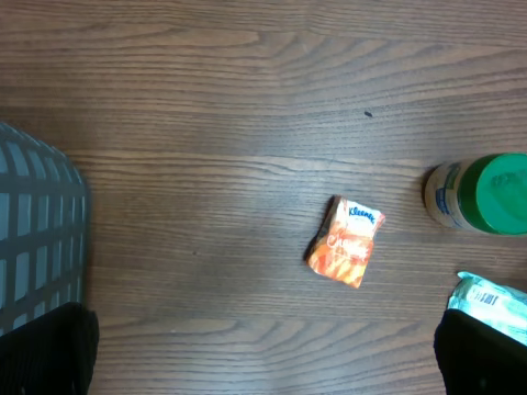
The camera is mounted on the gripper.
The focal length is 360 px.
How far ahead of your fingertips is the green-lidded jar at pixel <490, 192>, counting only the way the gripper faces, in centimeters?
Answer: 18.0 centimeters along the approach axis.
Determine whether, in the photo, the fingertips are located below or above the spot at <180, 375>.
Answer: The fingertips appear above the spot at <180, 375> in the photo.
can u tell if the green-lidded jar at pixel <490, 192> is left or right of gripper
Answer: Right!
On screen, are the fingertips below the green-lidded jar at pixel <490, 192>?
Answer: Yes.
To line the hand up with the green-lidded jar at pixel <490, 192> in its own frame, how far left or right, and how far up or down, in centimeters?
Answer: Move the gripper 17.7 centimeters right and 4.5 centimeters down.
